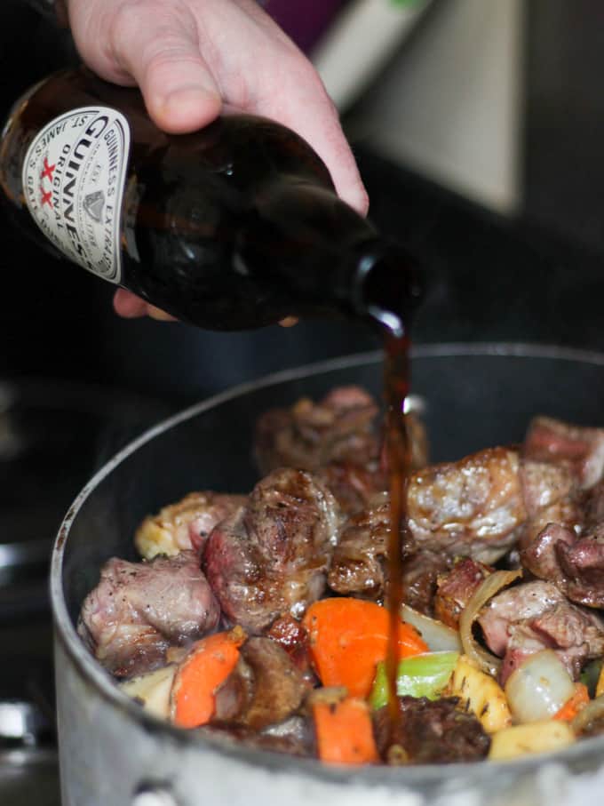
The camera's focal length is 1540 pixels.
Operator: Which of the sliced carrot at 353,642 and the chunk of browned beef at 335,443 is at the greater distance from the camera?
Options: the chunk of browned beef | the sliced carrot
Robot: the chunk of browned beef
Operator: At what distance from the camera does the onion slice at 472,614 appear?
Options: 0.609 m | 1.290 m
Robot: 0.609 m
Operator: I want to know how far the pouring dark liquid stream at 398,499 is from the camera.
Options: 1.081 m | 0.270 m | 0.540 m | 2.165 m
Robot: 0.540 m
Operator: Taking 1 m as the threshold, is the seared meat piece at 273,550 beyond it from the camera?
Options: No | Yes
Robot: No
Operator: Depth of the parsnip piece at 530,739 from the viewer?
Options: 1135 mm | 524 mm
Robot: 524 mm
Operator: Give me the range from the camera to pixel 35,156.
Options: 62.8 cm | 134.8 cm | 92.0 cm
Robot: 62.8 cm
